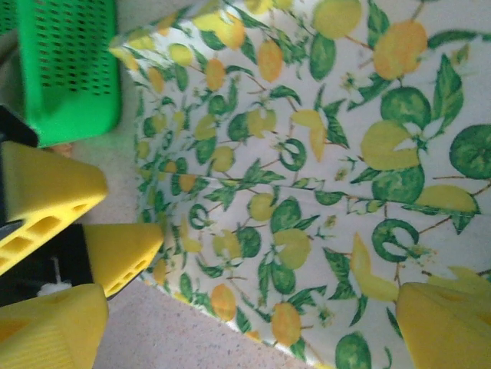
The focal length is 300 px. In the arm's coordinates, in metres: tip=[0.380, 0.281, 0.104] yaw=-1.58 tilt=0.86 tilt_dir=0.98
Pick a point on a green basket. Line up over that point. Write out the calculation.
Green basket: pixel (69, 69)
Spot straight below the gripper: (348, 258)
Offset right in the picture ≈ -0.260 m
Offset up in the picture ≈ 0.145 m
Picture right, in the arm's axes = (cos(yaw), sin(yaw)) = (cos(-1.58), sin(-1.58)) = (-0.009, -1.000)
Picture up, in the arm's axes = (-sin(yaw), cos(yaw)) = (1.000, -0.009)
Move = offset right × picture right + offset up × picture up = -0.260 × (-0.009, -1.000) + 0.145 × (1.000, -0.009) = (0.147, 0.259) m
Target = tip + move = (0.380, 0.281) + (0.147, 0.259) = (0.527, 0.540) m
Distance to move = √(0.147² + 0.259²) = 0.298 m
Lined up before moving (within 0.02 m)? 0.298 ≥ 0.02, so no
